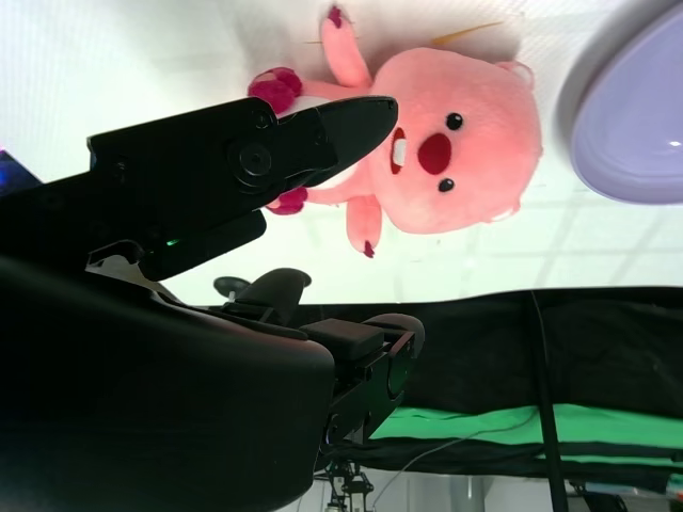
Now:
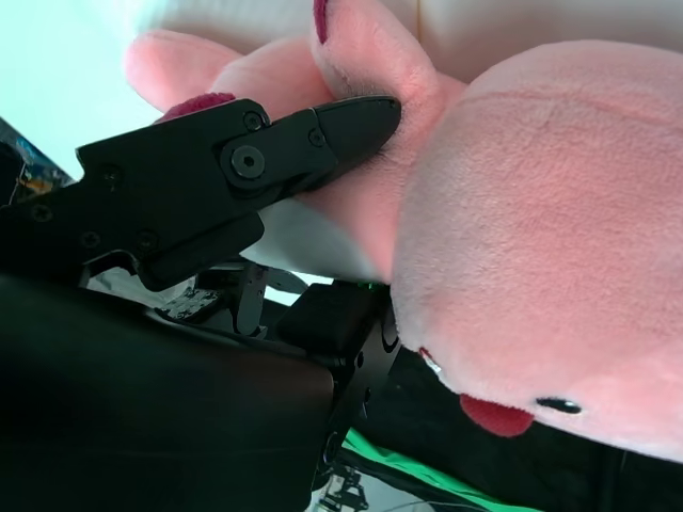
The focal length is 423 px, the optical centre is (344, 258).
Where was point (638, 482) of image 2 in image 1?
[559, 365]
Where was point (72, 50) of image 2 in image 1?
hidden
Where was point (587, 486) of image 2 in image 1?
[529, 381]
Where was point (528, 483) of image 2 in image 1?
[491, 395]
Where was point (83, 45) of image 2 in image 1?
hidden
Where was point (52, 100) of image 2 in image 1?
hidden
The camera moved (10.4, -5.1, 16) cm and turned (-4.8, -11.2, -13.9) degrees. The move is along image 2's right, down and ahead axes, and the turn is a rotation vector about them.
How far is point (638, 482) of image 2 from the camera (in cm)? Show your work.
Same point in image 1: (559, 365)
Lens distortion: small
With the camera's turn undone = (559, 365) rotated by (4.8, 11.2, 13.9) degrees = (635, 402)
Disparity in y = 402 - 482 = -80 px
Pixels from centre = 402 - 258 = 144 px
Depth = (focal length · move down - pixels from centre · move ahead) / disparity = (423 · (-5.1) - 144 · 16) / (-80) = (-2157.3 - 2304) / (-80) = -4461.3 / (-80) = 55.8 cm
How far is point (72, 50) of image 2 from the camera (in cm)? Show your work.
Same point in image 1: hidden, so can't triangulate
Depth ≈ 18.9 cm
